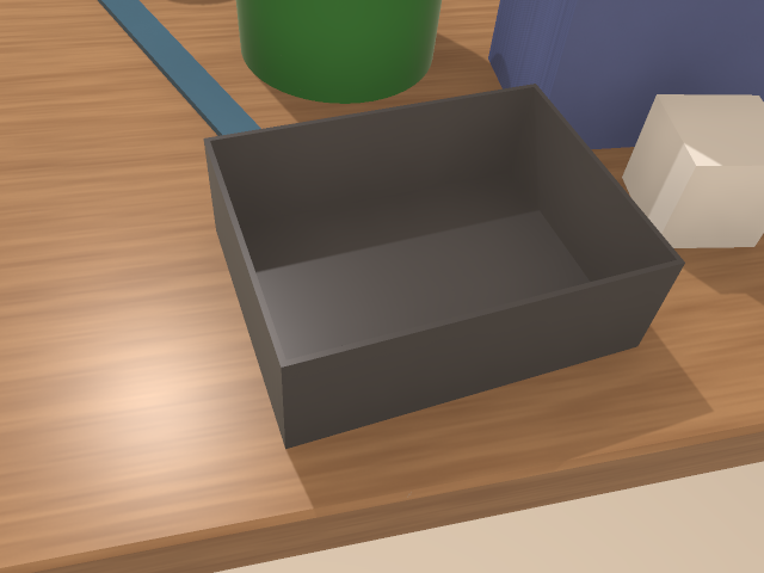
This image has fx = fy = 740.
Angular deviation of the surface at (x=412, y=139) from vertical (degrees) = 0 degrees
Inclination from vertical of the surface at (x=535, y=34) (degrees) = 0 degrees
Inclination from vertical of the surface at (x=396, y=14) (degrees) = 1 degree
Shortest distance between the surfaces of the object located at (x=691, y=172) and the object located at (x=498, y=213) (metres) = 0.034 metres
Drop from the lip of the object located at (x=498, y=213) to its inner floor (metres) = 0.042 metres
